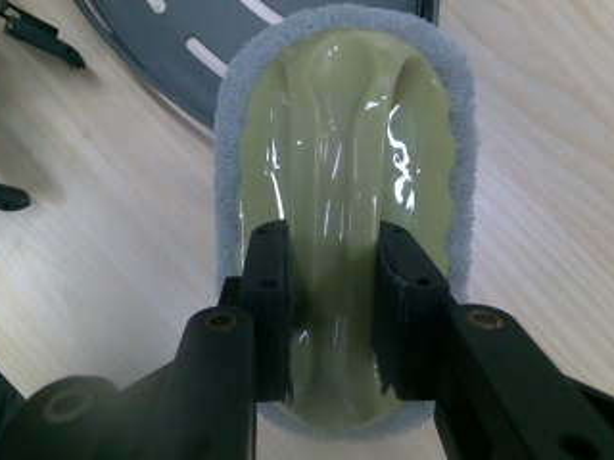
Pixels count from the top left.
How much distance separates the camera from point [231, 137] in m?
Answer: 0.128
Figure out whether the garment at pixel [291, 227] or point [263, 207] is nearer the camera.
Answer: no garment in this image
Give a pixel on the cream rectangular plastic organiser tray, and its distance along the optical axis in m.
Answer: can't see any cream rectangular plastic organiser tray
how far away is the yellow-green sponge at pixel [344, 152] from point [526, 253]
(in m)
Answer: 0.197
